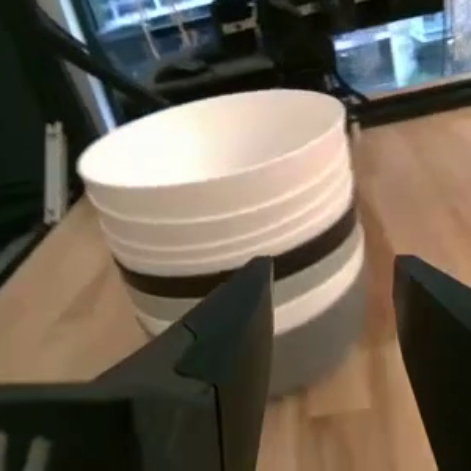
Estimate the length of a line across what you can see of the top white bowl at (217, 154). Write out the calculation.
Real size ≈ 13.9 cm
Edges: (86, 185), (344, 128)
Apparent size = sqrt((344 - 86)^2 + (185 - 128)^2) = 264 px
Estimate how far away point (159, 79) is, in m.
1.122
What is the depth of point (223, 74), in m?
1.091
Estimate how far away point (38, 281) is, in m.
0.537
